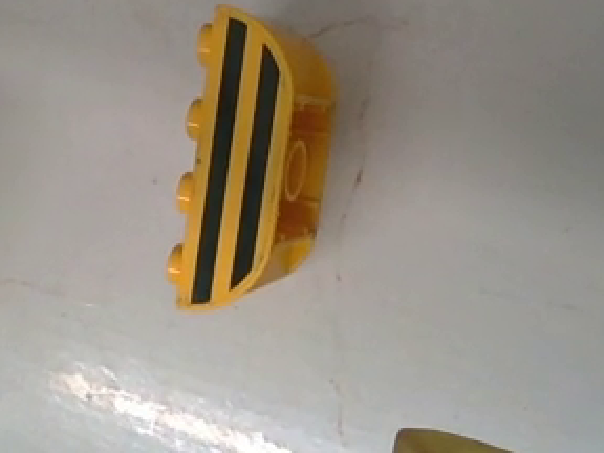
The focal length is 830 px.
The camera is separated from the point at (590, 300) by 18 centimeters.
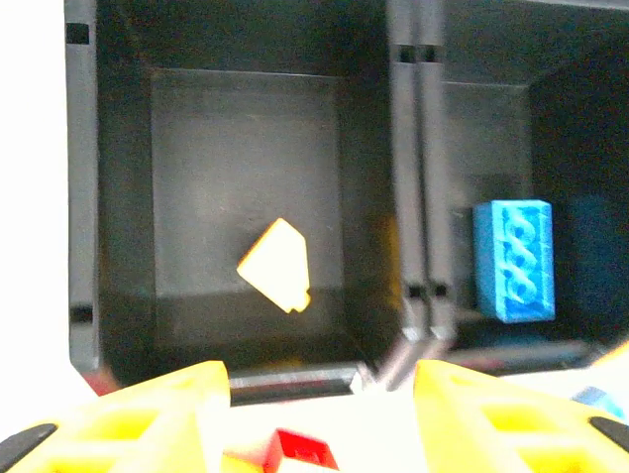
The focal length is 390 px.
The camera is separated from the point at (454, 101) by 23 centimeters.
